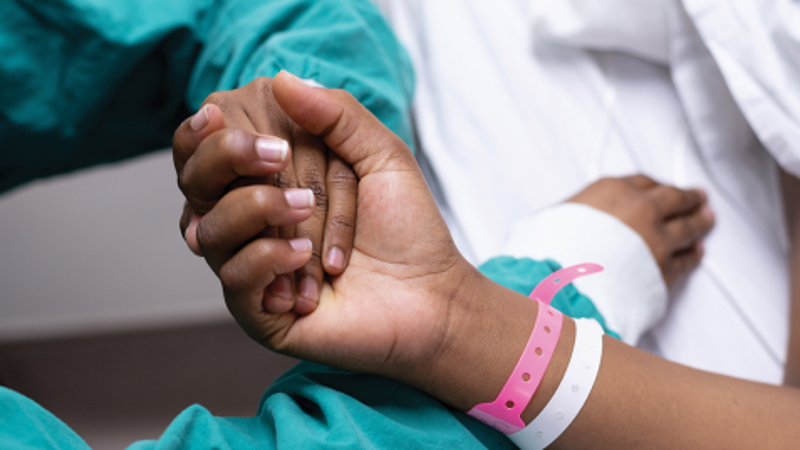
As far as I can tell, the pink hospital wristband at pixel column 532, row 355 is 30.9 cm from the camera.
